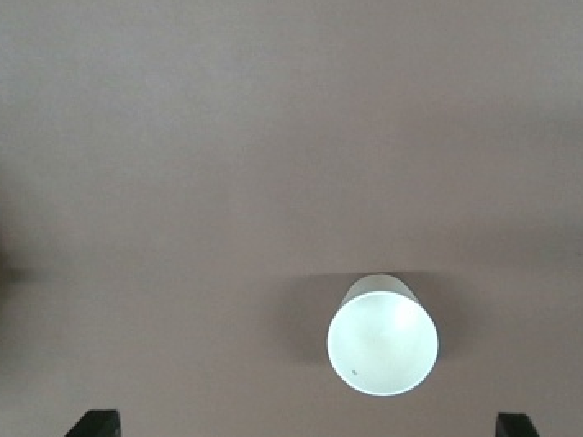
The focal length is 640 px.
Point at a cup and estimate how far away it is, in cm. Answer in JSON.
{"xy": [395, 359], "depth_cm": 44.9}
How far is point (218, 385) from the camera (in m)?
0.542
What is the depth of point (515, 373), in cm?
53.5
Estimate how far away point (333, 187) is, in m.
0.510
